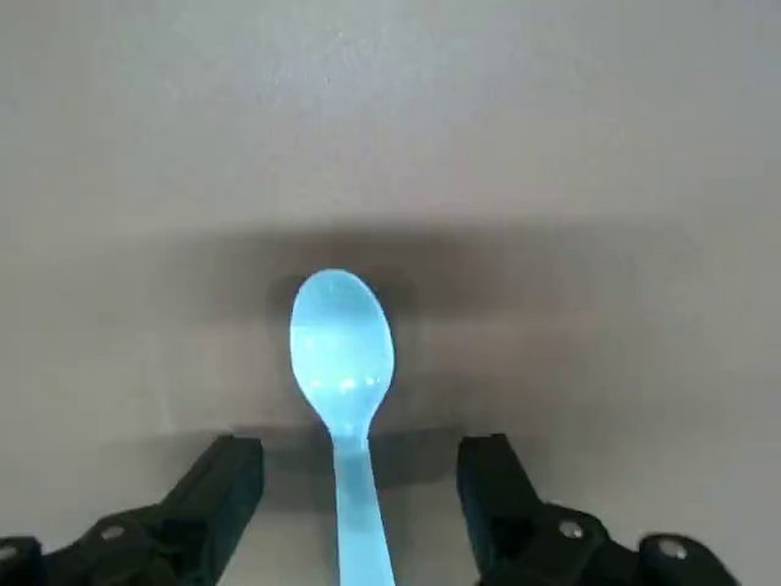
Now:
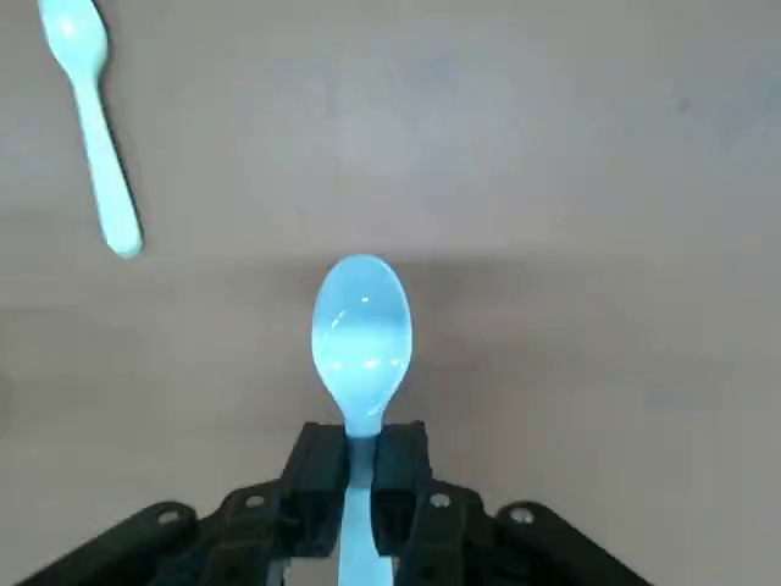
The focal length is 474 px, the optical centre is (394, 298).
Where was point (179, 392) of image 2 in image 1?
out of view
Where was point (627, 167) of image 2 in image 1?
out of view
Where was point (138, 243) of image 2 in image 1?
out of view
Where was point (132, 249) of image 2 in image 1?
out of view
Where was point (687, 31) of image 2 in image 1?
out of view
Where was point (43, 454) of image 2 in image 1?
out of view
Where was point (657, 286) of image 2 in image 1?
out of view
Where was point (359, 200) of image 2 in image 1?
out of view
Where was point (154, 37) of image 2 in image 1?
out of view
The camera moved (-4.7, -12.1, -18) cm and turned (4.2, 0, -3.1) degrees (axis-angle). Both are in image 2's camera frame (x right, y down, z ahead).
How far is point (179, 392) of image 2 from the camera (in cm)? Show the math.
Match in image 1: out of view, so can't triangulate
Depth by eye ≈ 31.9 cm
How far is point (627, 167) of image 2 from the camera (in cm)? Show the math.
Match in image 1: out of view, so can't triangulate
Depth by eye ≈ 28.6 cm
